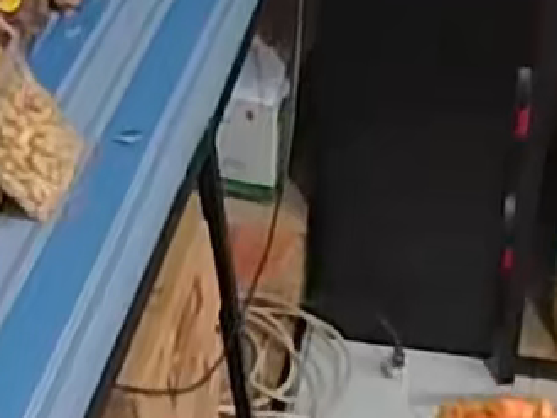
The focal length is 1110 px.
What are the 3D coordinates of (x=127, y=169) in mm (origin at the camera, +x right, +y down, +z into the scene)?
(-169, -44, 1238)

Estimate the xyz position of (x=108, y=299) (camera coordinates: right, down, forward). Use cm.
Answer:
(-16.3, 8.7, 106.2)

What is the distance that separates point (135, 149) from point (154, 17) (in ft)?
1.047

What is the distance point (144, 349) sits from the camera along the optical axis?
109.1cm

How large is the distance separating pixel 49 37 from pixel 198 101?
284 millimetres

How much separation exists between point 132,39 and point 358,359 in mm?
796

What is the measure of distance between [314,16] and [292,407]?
26.27 inches

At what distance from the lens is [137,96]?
4.469ft

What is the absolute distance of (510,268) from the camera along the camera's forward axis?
6.300 feet

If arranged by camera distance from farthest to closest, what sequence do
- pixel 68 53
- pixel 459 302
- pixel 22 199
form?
pixel 459 302, pixel 68 53, pixel 22 199

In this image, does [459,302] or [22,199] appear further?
[459,302]

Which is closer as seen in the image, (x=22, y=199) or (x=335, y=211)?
(x=22, y=199)

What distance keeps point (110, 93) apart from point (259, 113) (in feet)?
1.846

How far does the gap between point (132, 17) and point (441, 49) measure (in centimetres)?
54.8

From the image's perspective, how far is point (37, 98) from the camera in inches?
47.63

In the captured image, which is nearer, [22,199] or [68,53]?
[22,199]

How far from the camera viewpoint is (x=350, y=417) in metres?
1.931

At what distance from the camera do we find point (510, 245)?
6.267ft

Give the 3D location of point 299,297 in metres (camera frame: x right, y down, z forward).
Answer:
(0.039, 0.164, 2.047)

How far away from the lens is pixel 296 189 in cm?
197.6

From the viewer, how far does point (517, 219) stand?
6.205 feet

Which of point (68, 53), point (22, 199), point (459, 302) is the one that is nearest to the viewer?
point (22, 199)

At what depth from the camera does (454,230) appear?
6.397 feet
